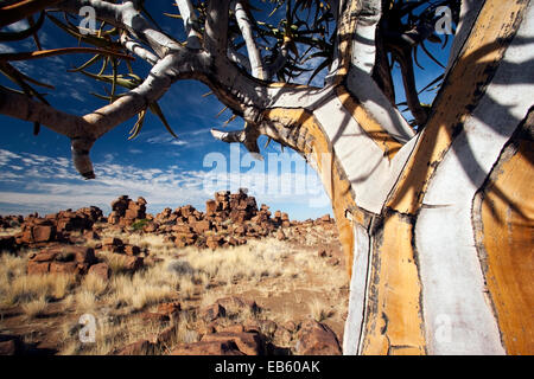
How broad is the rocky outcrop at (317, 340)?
Around 0.60 m.

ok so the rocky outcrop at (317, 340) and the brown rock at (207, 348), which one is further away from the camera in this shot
The rocky outcrop.

